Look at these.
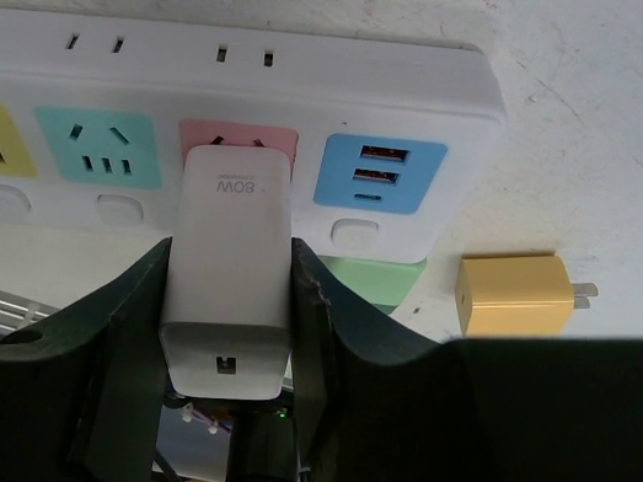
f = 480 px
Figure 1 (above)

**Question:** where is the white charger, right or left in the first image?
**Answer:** left

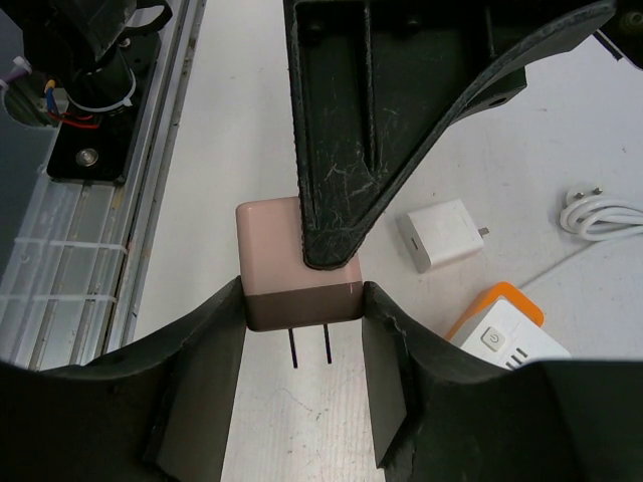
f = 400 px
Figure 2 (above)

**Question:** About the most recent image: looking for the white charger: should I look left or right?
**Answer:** right

